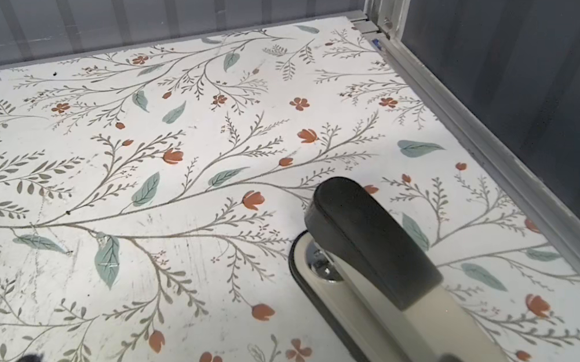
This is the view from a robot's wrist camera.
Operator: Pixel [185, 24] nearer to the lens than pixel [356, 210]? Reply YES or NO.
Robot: NO.
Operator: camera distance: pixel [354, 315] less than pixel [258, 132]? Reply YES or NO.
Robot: YES.
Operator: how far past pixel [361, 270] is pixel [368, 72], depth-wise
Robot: Roughly 192 mm.
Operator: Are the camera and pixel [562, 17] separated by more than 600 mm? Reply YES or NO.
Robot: NO.
